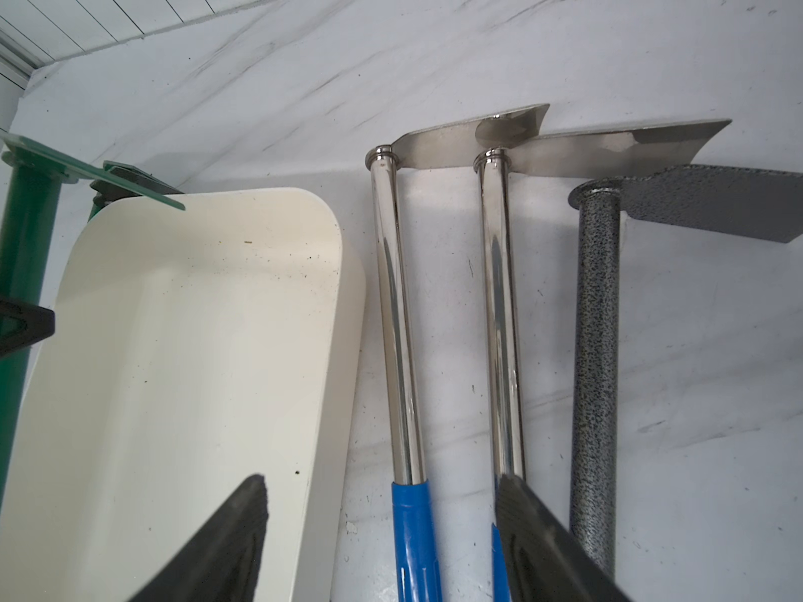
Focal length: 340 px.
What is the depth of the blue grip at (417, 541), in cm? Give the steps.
Physical span ≈ 2.5 cm
Edges: (395, 543), (434, 541)
Apparent span = sqrt((434 - 395)^2 + (543 - 541)^2) = 39 px
Depth = focal length * physical span / apparent span = 340 * 2.5 / 39 = 21.8 cm
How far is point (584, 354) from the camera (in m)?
0.20
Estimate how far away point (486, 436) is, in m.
0.23
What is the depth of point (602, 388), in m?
0.19
